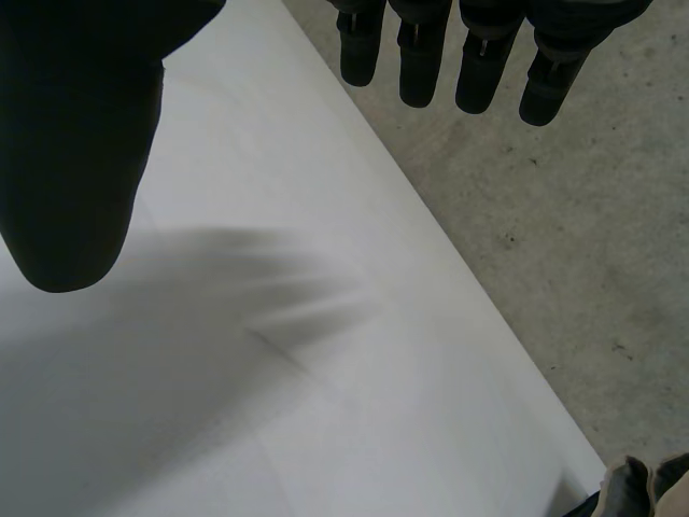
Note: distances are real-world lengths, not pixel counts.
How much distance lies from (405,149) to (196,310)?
588mm

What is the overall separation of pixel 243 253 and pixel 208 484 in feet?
0.41

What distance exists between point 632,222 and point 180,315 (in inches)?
23.54

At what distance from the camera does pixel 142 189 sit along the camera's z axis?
8.35 inches

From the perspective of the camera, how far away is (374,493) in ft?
0.68

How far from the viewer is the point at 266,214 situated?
11.27 inches

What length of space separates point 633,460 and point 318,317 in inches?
11.90

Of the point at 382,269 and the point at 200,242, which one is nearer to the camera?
the point at 200,242

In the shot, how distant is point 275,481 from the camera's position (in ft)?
0.56

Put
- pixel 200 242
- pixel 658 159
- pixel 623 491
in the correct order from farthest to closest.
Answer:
pixel 658 159, pixel 623 491, pixel 200 242

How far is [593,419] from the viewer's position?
0.59 meters

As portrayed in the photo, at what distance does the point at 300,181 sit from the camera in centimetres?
36.2

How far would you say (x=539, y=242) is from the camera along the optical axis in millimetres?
617

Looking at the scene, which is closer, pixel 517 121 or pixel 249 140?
pixel 249 140

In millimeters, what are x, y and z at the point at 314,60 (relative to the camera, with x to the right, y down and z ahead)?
(-44, -332, 723)

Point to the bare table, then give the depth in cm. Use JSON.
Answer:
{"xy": [269, 378], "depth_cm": 20.1}

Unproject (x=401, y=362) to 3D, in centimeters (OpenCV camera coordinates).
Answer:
(4.3, 7.7, 30.5)

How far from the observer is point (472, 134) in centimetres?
66.1
